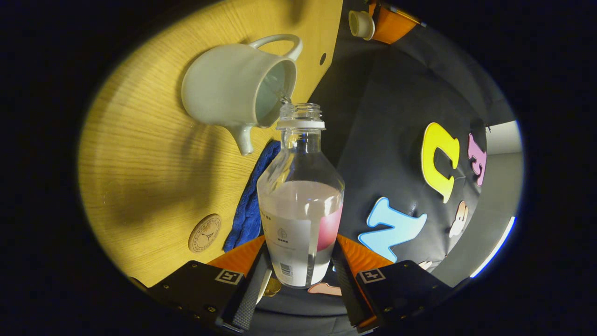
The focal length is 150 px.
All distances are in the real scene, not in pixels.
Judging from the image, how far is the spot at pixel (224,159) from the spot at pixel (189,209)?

108 millimetres.

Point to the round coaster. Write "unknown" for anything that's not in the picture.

(204,233)

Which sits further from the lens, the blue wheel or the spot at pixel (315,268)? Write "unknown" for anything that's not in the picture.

unknown

